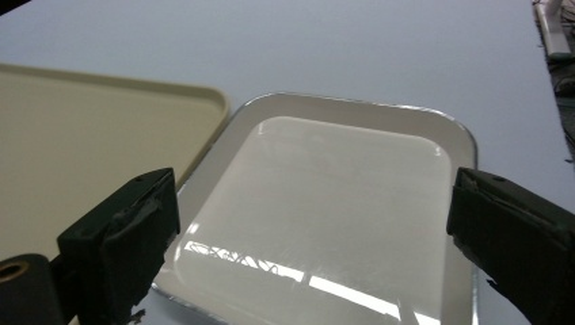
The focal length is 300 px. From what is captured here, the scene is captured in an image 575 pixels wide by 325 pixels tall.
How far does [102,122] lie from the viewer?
259 mm

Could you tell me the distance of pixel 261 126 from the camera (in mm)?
225

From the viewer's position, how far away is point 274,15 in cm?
35.5

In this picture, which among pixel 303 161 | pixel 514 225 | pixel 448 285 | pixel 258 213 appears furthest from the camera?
pixel 303 161

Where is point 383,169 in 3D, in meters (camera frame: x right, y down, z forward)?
(0.060, 0.005, 0.184)

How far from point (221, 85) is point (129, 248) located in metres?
0.226

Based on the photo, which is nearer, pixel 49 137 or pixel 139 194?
pixel 139 194

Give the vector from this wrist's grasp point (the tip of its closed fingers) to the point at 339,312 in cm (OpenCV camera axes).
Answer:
(1.6, 6.4, 2.5)

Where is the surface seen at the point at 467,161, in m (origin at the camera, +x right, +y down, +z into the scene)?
(0.102, 0.000, 0.166)

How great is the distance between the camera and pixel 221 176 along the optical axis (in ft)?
0.648

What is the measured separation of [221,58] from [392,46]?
16.9cm

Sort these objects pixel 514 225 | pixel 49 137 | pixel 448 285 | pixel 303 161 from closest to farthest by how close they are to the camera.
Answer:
pixel 514 225
pixel 448 285
pixel 303 161
pixel 49 137

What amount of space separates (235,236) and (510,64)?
25.0cm

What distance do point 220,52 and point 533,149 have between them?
284 millimetres

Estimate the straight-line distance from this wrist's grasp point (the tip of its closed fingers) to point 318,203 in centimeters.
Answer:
6.7

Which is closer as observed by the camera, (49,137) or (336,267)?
(336,267)

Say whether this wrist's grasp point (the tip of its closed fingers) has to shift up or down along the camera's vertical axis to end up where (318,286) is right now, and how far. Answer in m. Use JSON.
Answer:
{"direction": "down", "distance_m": 0.055}

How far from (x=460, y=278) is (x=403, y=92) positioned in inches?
5.67

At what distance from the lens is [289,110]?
0.223 meters

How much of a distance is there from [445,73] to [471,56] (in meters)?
0.035

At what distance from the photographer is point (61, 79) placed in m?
0.320

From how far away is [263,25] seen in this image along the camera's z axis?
342 mm

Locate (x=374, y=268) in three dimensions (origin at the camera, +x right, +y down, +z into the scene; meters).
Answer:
(0.044, 0.054, 0.147)

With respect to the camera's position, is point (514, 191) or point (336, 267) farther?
point (336, 267)

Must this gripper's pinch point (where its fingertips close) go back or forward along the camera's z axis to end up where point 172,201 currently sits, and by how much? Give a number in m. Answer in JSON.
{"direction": "back", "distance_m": 0.027}

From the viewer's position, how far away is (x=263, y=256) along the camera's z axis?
160 mm

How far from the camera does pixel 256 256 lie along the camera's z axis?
0.160 m
